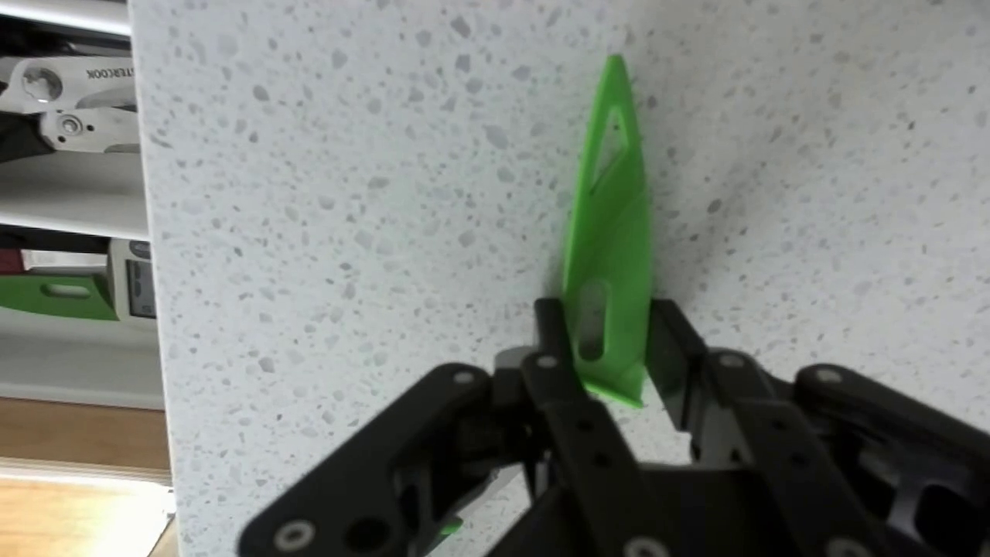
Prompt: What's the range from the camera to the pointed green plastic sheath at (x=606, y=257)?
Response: 16 cm

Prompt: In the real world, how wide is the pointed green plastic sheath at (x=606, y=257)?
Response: 2 cm

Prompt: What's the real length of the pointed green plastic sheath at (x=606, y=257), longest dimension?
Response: 9 cm

